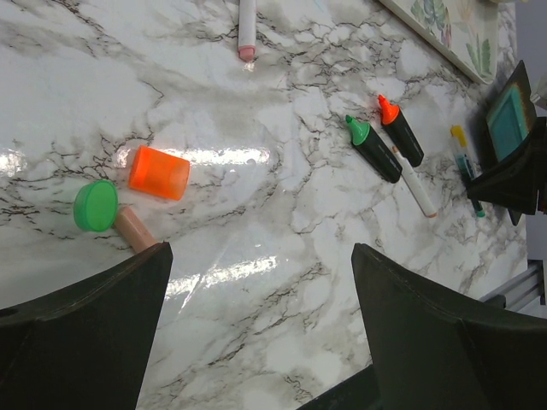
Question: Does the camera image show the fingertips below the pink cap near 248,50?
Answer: Yes.

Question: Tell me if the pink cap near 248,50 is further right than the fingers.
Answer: no

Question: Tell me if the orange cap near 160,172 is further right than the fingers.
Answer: no

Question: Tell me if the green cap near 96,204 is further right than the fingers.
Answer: no

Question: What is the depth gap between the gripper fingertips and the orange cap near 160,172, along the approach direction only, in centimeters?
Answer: Roughly 6 cm ahead of the tips.

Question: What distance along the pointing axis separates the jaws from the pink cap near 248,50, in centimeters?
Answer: About 16 cm, forward only.

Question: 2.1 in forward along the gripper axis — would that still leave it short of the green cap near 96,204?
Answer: no

